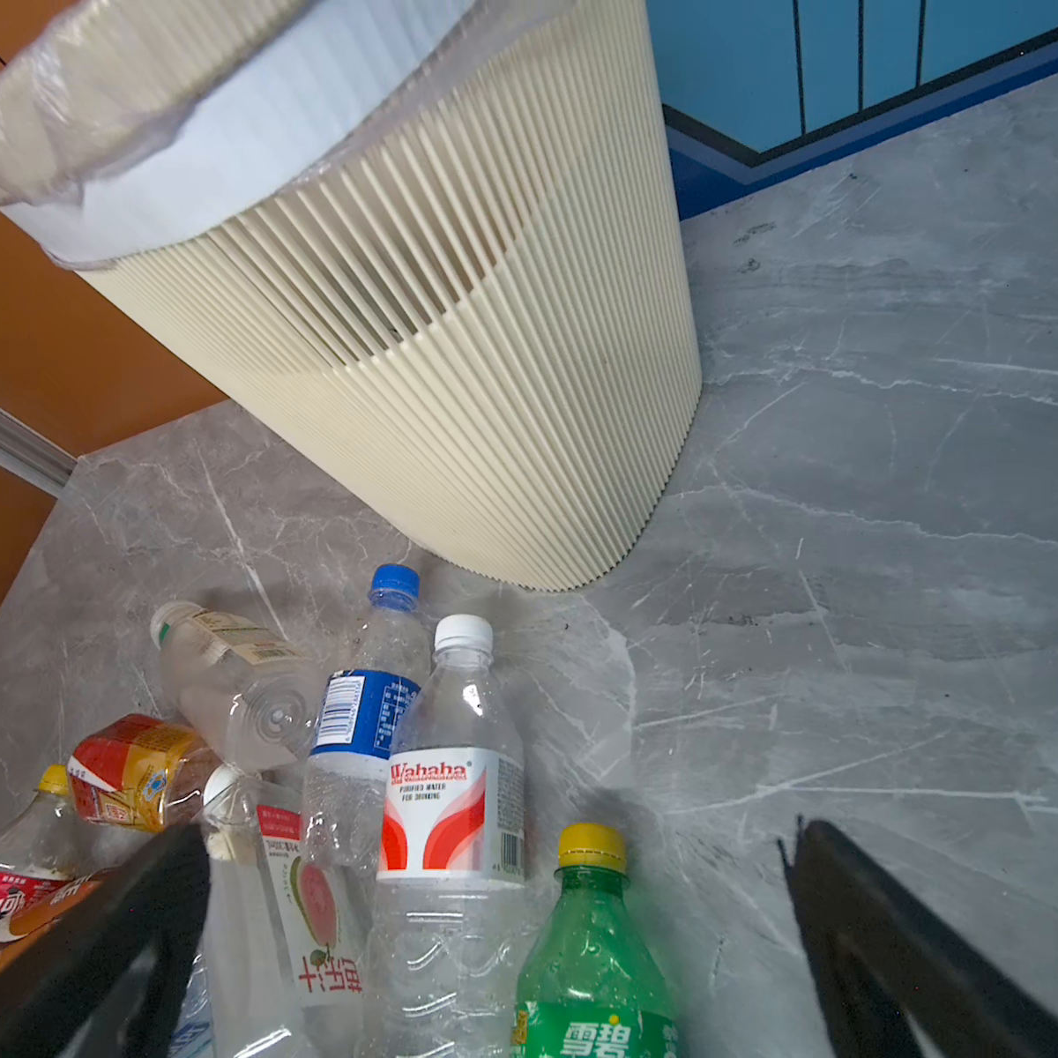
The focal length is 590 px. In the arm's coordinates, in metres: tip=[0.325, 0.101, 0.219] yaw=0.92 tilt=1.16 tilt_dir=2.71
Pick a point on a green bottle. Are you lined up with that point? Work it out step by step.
Green bottle: at (596, 1008)
Spot straight below the gripper: (719, 929)
Error right in the image ≈ -0.039 m
Error up in the image ≈ -0.022 m
Image right, in the arm's axes = (cos(yaw), sin(yaw)) = (cos(0.92), sin(0.92)) = (0.606, 0.796)
Image up, in the arm's axes = (-sin(yaw), cos(yaw)) = (-0.796, 0.606)
Move = error right × image right + error up × image up = -0.039 × (0.606, 0.796) + (-0.022) × (-0.796, 0.606) = (-0.006, -0.044) m
New position = tip + move = (0.325, 0.101) + (-0.006, -0.044) = (0.319, 0.057) m
Length of the move = √((-0.006)² + (-0.044)²) = 0.044 m
Lined up (within 0.02 m)? 0.044 ≥ 0.02, so no
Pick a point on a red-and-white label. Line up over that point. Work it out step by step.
Red-and-white label: at (455, 791)
Spot straight below the gripper: (719, 929)
Error right in the image ≈ -0.093 m
Error up in the image ≈ 0.049 m
Image right, in the arm's axes = (cos(yaw), sin(yaw)) = (cos(0.92), sin(0.92)) = (0.606, 0.796)
Image up, in the arm's axes = (-sin(yaw), cos(yaw)) = (-0.796, 0.606)
Move = error right × image right + error up × image up = -0.093 × (0.606, 0.796) + 0.049 × (-0.796, 0.606) = (-0.095, -0.044) m
New position = tip + move = (0.325, 0.101) + (-0.095, -0.044) = (0.230, 0.057) m
Length of the move = √((-0.095)² + (-0.044)²) = 0.105 m
Lined up already (within 0.02 m)? 0.105 ≥ 0.02, so no
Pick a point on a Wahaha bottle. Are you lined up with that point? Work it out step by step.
Wahaha bottle: at (437, 1008)
Spot straight below the gripper: (719, 929)
Error right in the image ≈ -0.135 m
Error up in the image ≈ -0.024 m
Image right, in the arm's axes = (cos(yaw), sin(yaw)) = (cos(0.92), sin(0.92)) = (0.606, 0.796)
Image up, in the arm's axes = (-sin(yaw), cos(yaw)) = (-0.796, 0.606)
Move = error right × image right + error up × image up = -0.135 × (0.606, 0.796) + (-0.024) × (-0.796, 0.606) = (-0.063, -0.122) m
New position = tip + move = (0.325, 0.101) + (-0.063, -0.122) = (0.262, -0.021) m
Length of the move = √((-0.063)² + (-0.122)²) = 0.137 m
Lined up (within 0.02 m)? 0.137 ≥ 0.02, so no
